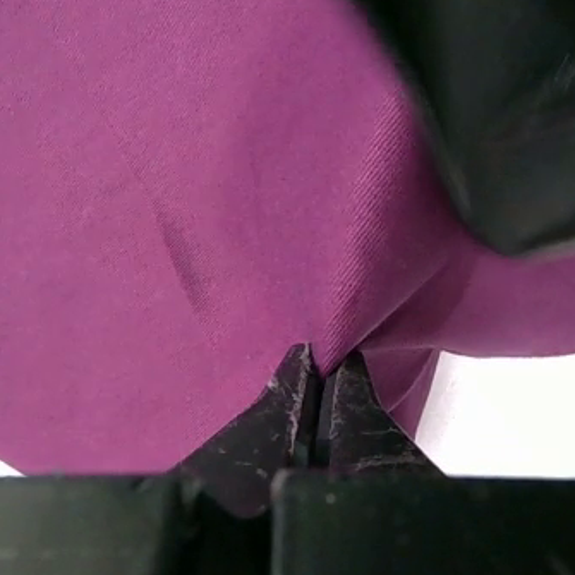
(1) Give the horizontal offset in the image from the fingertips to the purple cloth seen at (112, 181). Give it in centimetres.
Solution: Looks like 5.8 centimetres to the left.
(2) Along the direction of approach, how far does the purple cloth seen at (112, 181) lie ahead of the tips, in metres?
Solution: 0.050 metres more.
